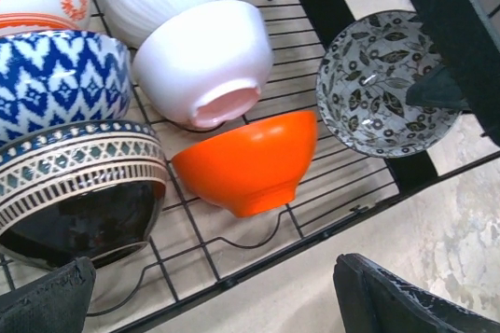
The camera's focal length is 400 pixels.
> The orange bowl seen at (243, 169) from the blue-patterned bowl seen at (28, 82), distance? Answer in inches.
~5.1 in
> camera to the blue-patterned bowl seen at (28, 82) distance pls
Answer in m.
I'd say 0.195 m.
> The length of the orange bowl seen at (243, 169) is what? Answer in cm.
9.2 cm or so.
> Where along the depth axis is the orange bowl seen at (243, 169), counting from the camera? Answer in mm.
Its depth is about 259 mm.
